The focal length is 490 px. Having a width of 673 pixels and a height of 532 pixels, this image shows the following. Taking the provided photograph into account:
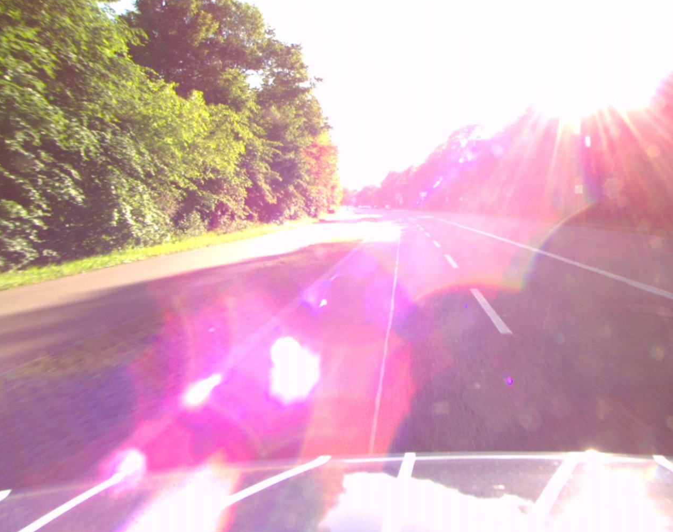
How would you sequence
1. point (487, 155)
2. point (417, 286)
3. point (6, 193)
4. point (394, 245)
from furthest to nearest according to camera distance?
point (487, 155) → point (394, 245) → point (6, 193) → point (417, 286)

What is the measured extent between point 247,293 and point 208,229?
16921 millimetres

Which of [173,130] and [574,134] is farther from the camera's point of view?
[574,134]

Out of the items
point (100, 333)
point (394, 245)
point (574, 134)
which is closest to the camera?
point (100, 333)

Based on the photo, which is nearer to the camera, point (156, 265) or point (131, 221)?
point (156, 265)

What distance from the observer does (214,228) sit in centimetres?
2588

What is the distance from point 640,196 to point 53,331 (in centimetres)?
3581

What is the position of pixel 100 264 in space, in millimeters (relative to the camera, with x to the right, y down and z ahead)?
(-6056, -136, 13990)

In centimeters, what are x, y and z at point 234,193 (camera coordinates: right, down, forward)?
(-536, -405, 2732)

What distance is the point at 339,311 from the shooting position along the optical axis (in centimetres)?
807

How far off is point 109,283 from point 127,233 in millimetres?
4551

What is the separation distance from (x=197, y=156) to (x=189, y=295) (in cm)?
1038

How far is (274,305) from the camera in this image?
8763 mm

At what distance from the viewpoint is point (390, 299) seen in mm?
8682

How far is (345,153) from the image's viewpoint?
44535mm

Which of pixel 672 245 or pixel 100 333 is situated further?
pixel 672 245

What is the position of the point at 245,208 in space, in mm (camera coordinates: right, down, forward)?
(-5417, -3692, 31291)

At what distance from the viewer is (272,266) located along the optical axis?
46.2 ft

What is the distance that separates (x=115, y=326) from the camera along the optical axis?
25.1 feet

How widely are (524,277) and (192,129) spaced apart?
13.1 metres

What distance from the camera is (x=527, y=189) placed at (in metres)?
50.4

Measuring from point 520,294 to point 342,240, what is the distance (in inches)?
573

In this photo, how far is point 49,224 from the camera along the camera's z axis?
1546 cm
